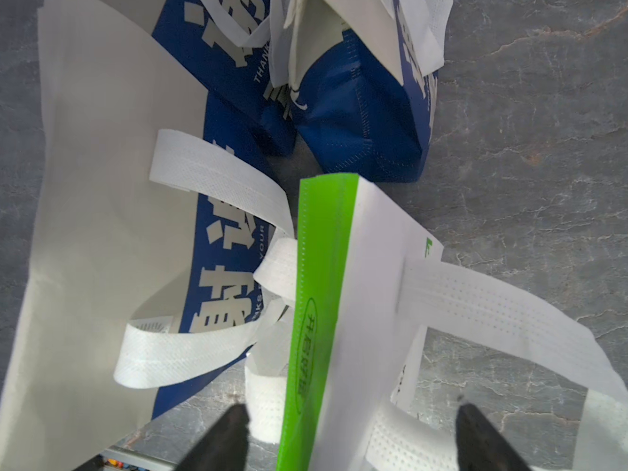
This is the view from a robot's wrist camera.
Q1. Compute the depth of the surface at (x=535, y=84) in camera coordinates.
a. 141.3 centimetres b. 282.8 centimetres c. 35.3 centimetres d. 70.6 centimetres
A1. c

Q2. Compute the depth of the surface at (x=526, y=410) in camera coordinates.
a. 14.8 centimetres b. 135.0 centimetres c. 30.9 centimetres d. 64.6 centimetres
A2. c

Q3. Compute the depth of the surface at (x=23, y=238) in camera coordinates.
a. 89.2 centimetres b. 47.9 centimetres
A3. b

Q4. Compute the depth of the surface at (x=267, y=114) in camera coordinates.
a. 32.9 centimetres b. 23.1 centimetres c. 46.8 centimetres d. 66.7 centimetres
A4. a

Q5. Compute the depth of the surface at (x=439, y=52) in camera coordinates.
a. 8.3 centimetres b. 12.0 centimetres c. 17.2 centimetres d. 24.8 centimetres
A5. d

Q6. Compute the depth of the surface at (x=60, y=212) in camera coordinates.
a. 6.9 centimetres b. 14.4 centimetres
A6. b

